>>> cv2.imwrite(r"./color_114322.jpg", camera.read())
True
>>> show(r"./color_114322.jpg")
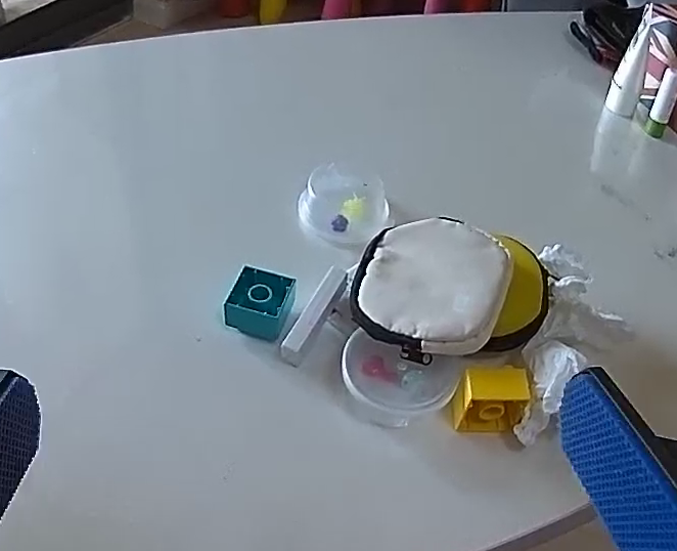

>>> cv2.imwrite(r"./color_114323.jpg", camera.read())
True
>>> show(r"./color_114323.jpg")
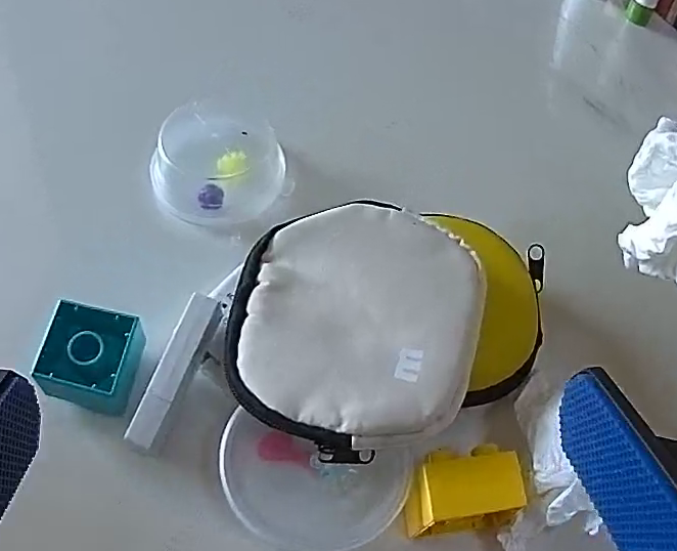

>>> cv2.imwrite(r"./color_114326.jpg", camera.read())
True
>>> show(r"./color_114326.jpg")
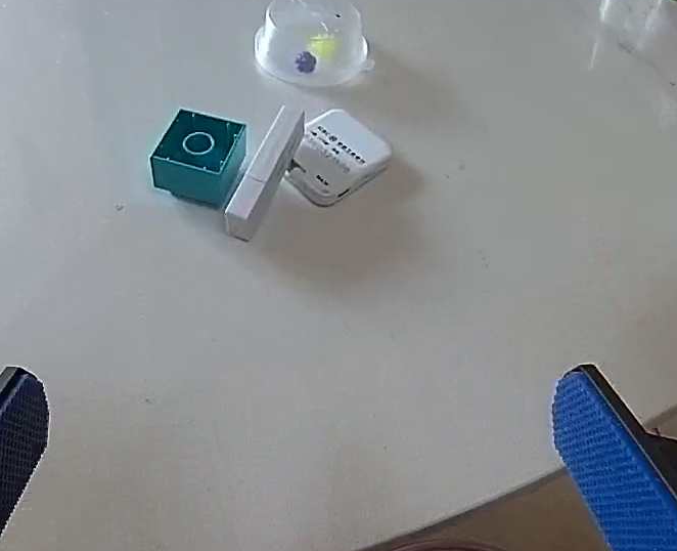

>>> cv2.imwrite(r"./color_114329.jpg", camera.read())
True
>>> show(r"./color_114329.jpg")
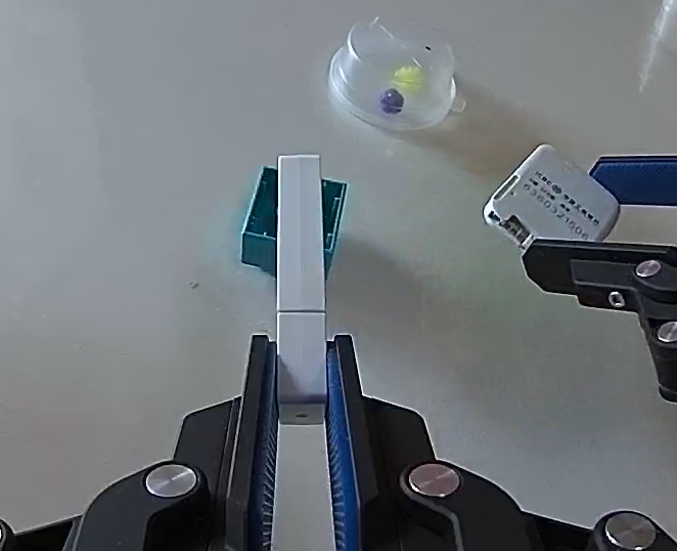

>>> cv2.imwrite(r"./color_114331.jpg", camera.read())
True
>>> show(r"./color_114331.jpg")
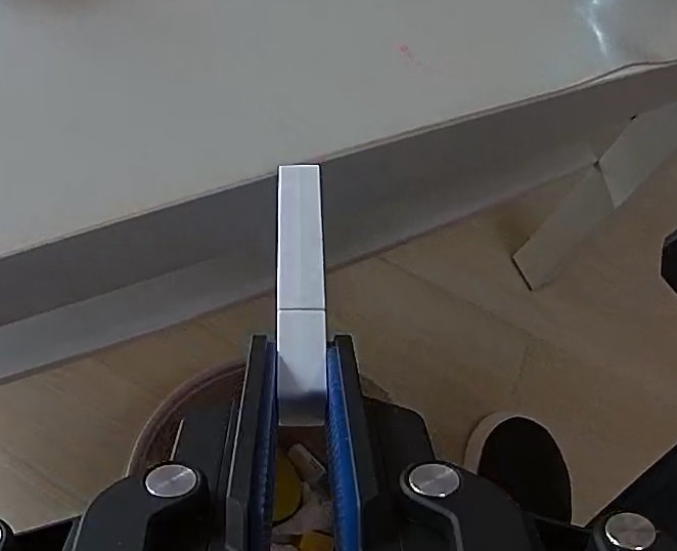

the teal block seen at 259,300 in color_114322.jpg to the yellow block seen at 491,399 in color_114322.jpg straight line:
13.8 centimeters
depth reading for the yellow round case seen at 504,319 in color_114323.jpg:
22.1 centimeters
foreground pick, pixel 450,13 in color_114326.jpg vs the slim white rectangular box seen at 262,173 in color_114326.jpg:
the slim white rectangular box seen at 262,173 in color_114326.jpg
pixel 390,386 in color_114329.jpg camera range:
21.4 centimeters
